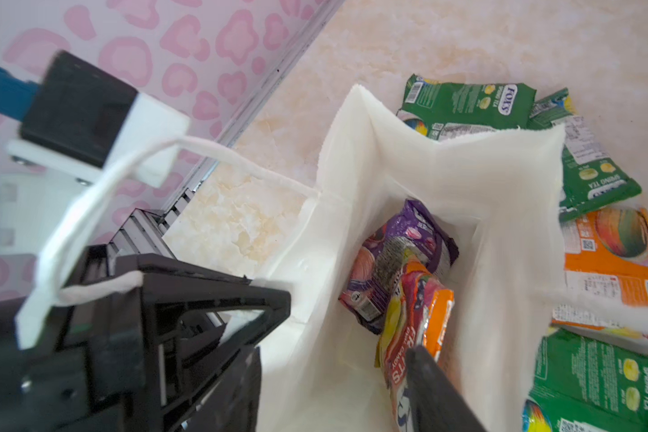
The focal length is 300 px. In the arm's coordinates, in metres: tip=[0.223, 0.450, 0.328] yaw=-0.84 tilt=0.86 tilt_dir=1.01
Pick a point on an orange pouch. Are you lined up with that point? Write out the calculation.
Orange pouch: at (610, 266)
Spot straight below the gripper: (390, 329)
Gap right in the image: about 0.213 m
Gap up in the image: about 0.051 m
Image right, in the arm's axes = (cos(yaw), sin(yaw)) = (cos(-0.84), sin(-0.84)) = (0.667, -0.745)
Image up, in the arm's axes = (-sin(yaw), cos(yaw)) = (0.745, 0.667)
Move = gap right * image right + gap up * image up = 0.213 * (0.667, -0.745) + 0.051 * (0.745, 0.667) = (0.180, -0.125) m
New position = tip + move = (0.223, 0.450) + (0.180, -0.125) = (0.403, 0.325) m
Distance to move = sqrt(0.180^2 + (-0.125)^2) = 0.219 m
Lined up (within 0.02 m)? 0.219 >= 0.02, so no
